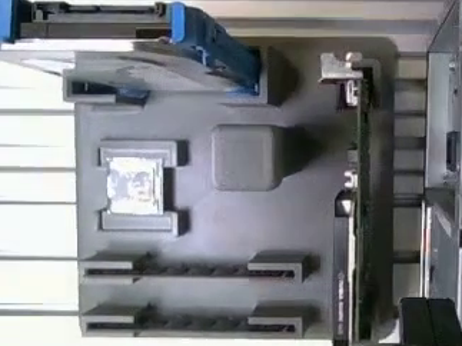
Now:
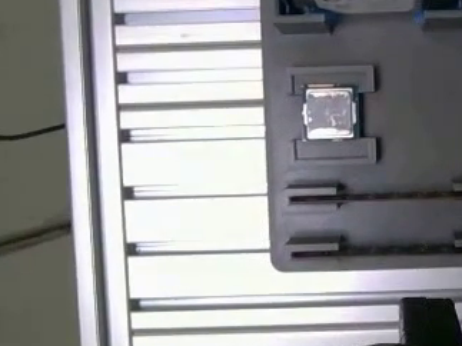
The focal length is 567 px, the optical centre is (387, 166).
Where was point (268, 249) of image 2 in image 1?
[77, 313]
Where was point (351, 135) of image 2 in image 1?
[153, 209]
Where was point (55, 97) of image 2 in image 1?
out of view
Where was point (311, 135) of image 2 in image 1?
[114, 207]
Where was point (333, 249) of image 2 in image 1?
[130, 322]
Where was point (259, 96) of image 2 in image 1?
[72, 164]
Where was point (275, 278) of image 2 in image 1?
[81, 344]
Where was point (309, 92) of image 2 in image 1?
[113, 165]
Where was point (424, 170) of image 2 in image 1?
[228, 245]
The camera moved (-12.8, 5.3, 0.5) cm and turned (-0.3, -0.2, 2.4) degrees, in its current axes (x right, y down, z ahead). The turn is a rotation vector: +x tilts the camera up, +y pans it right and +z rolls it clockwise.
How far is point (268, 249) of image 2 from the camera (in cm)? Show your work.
In image 1: (77, 313)
Lens distortion: small
Corrected for the turn = (77, 313) rotated by (0.3, 0.2, -2.4) degrees = (86, 322)
Parallax in x = 86 - 268 = -182 px
Pixels from centre = 86 - 387 = -301 px
Depth = (focal length × move right - pixels from centre × move ahead) / parallax = (567 × (-12.8) - (-301) × 0.5) / (-182) = (-7257.6 - (-150.5)) / (-182) = -7107.1 / (-182) = 39.1 cm
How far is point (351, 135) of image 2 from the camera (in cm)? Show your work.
In image 1: (153, 209)
Lens distortion: small
Corrected for the turn = (153, 209) rotated by (0.3, 0.2, -2.4) degrees = (157, 216)
Parallax in x = 157 - 351 = -194 px
Pixels from centre = 157 - 387 = -230 px
Depth = (focal length × move right - pixels from centre × move ahead) / parallax = (567 × (-12.8) - (-230) × 0.5) / (-194) = (-7257.6 - (-115)) / (-194) = -7142.6 / (-194) = 36.8 cm
